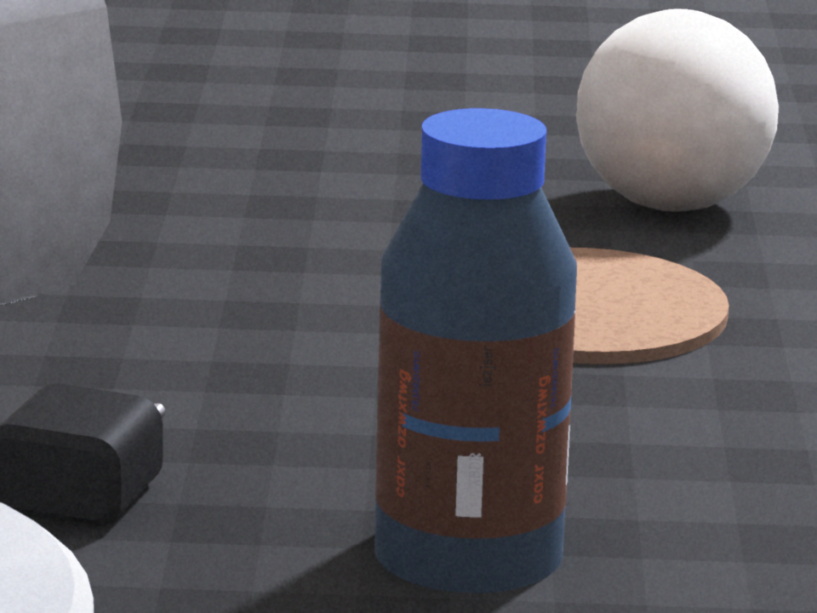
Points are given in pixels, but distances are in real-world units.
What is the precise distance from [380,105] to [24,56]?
51.7 cm

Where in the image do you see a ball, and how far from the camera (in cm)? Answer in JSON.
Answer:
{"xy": [677, 111], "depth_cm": 97.9}

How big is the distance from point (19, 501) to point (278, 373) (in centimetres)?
11.8

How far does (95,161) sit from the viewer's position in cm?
62.2

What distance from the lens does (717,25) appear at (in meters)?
0.997

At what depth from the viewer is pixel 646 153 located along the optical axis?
3.232 ft

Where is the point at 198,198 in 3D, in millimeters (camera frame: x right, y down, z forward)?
(-70, -36, 1019)

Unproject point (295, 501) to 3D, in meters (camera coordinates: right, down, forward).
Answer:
(-0.030, 0.051, 0.801)

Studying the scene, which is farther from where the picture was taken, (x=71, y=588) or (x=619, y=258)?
(x=619, y=258)

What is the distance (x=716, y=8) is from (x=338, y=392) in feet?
1.422

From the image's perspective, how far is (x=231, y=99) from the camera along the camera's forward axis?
1121 mm

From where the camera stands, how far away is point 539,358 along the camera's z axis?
2.418ft

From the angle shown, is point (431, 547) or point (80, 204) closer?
point (80, 204)

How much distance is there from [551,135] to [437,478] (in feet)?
1.193

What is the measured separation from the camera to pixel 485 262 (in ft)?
2.384

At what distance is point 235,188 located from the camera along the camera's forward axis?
1029 millimetres

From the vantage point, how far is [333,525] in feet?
2.586

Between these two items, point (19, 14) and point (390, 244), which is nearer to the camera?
point (19, 14)
